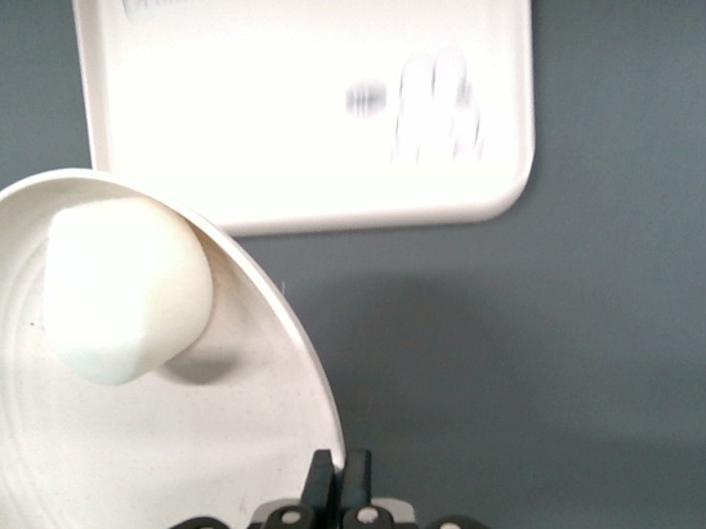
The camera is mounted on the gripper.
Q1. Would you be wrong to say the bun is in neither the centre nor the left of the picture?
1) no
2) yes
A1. 2)

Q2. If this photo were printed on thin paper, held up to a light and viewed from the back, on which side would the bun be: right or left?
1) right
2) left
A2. 1)

